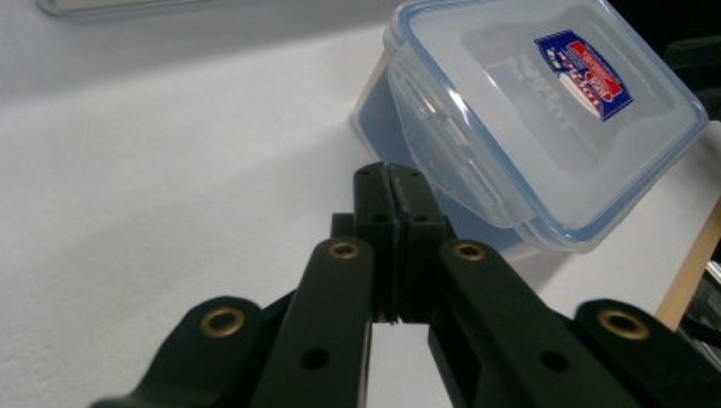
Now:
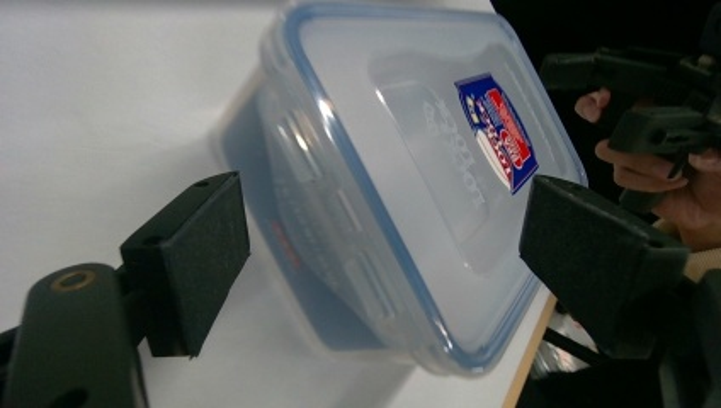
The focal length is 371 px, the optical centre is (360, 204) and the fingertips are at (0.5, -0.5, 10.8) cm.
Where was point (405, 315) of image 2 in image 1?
[509, 198]
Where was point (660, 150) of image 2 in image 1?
out of view
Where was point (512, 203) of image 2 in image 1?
[603, 127]
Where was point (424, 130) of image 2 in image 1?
[510, 76]
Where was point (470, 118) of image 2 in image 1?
[551, 64]
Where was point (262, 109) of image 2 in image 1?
[389, 78]
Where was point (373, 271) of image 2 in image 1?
[481, 172]
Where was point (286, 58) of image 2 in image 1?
[402, 40]
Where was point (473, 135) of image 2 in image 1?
[556, 77]
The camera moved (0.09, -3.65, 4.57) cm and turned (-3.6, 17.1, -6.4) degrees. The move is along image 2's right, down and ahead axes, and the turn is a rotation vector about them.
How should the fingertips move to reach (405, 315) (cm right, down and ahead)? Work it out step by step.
Match in image 1: (509, 198)
Lens distortion: small
Without the rotation = (509, 198) rotated by (3.6, -17.1, 6.4) degrees = (392, 185)
Shift in y = 185 - 315 = -130 px
Pixels from centre = 185 - 204 = -19 px
Depth = (focal length * move down - pixels from centre * move ahead) / shift = (371 * (-3.65) - (-19) * 4.57) / (-130) = (-1354.15 - (-86.83)) / (-130) = -1267.32 / (-130) = 9.7 cm
Right of the camera = (x - centre x) * depth / focal length = (405 - 360) * 9.7 / 371 = 1.2 cm
Down from the camera = (y - centre y) * depth / focal length = (315 - 204) * 9.7 / 371 = 2.9 cm
Offset = (right, down, depth) - fingertips = (1.2, 2.9, 9.7) - (0.5, -0.5, 10.8) = (0.7, 3.4, -1.1) cm
Would closing now pinch that exact spot? no
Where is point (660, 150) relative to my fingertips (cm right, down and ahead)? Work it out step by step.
Match in image 1: out of view, so can't triangulate
Estimated depth ≈ 19.9 cm
Right of the camera ≈ 16.3 cm
Down from the camera ≈ -2.9 cm
Offset = (right, down, depth) - fingertips = (16.3, -2.9, 19.9) - (0.5, -0.5, 10.8) = (15.8, -2.4, 9.1) cm
Would closing now pinch that exact spot? no
